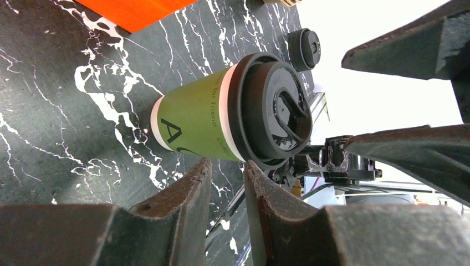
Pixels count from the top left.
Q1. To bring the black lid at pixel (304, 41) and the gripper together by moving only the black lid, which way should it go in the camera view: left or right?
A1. left

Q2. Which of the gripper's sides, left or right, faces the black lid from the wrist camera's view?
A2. right

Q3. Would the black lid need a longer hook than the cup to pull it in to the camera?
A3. yes

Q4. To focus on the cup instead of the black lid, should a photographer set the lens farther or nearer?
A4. nearer

